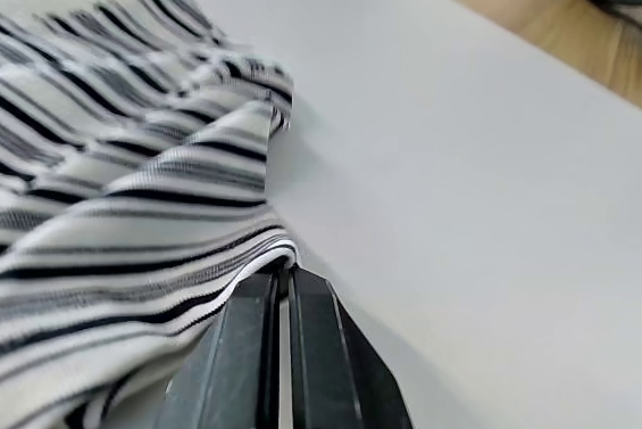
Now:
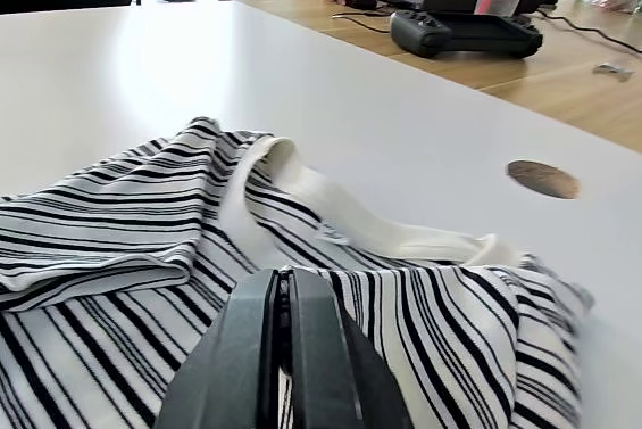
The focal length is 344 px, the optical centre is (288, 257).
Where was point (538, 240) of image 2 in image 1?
[237, 7]
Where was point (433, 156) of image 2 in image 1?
out of view
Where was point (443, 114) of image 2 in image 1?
out of view
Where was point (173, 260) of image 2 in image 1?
out of view
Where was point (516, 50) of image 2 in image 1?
out of view
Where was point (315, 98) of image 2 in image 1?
out of view
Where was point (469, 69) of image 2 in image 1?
out of view
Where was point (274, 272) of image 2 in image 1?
on the gripper
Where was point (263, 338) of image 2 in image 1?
on the gripper
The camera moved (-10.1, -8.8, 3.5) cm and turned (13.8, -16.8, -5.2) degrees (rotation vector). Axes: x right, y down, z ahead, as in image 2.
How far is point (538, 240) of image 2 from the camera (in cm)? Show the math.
In image 1: (237, 7)
Lens distortion: small
Without the rotation = (237, 7) rotated by (-13.8, 16.8, 5.2) degrees = (356, 117)
Disparity in x = 356 - 538 = -182 px
Pixels from centre = 356 - 288 = 68 px
Depth = (focal length · move right - pixels from centre · move ahead) / disparity = (344 · (-10.1) - 68 · 3.5) / (-182) = (-3474.4 - 238) / (-182) = -3712.4 / (-182) = 20.4 cm
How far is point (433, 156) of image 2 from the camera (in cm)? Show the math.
In image 1: out of view, so can't triangulate
Depth ≈ 27.7 cm
